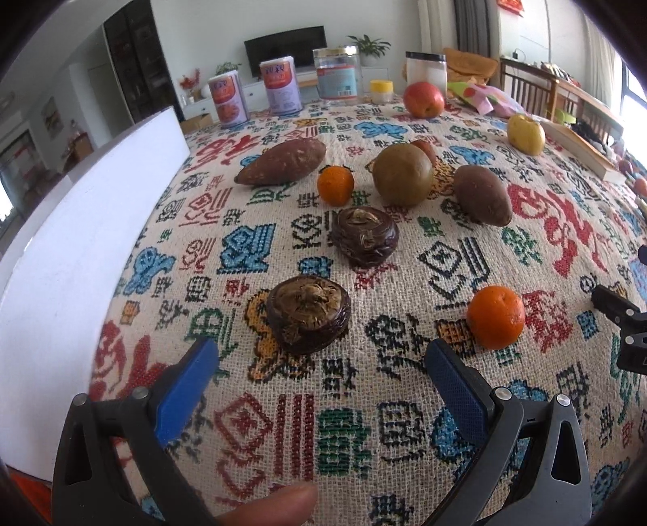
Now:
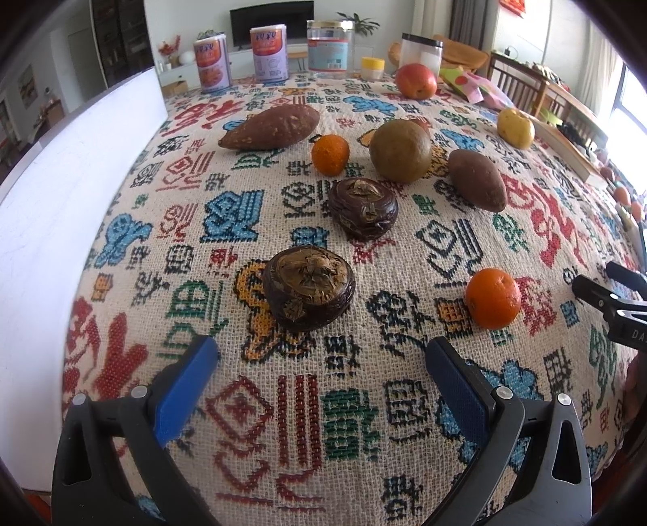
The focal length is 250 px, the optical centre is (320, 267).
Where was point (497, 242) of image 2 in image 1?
[506, 257]
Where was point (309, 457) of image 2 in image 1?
[302, 470]
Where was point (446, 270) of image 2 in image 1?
[448, 291]
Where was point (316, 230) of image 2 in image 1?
[321, 260]
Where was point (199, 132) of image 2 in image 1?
[218, 168]
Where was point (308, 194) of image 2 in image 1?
[315, 225]
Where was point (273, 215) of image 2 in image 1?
[283, 247]
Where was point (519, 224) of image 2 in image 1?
[531, 235]
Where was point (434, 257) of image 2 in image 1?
[436, 279]
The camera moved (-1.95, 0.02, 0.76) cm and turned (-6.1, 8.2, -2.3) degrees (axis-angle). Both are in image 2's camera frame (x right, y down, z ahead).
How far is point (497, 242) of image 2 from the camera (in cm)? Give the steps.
In image 1: (506, 257)
Lens distortion: too large to triangulate
Estimated depth ≈ 14.9 cm
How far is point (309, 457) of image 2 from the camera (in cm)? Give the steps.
In image 1: (302, 470)
Lens distortion: too large to triangulate
Estimated depth ≈ 8.3 cm
